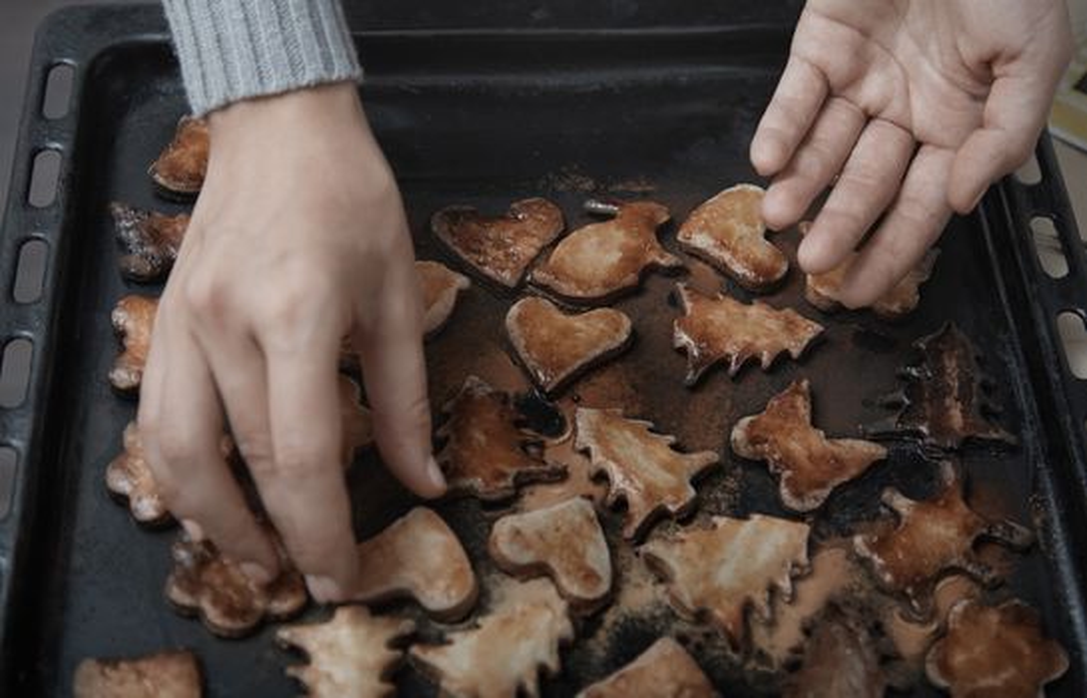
### Find the distance between the burnt cookie near column 934, row 543 and the heart-shaped cookie near column 499, row 238. Measure in centimetres. Just the number.
19.1

### Estimate the distance from the camera to the heart-shaped cookie near column 499, row 238. Measure in centimetres. Just the number.
65.5

### What's the biggest dimension of the heart-shaped cookie near column 499, row 238 (centimetres)? Just the number.
4.5

### How long does the burnt cookie near column 934, row 543 measure from end to end (centimetres)? Just the number.
5.6

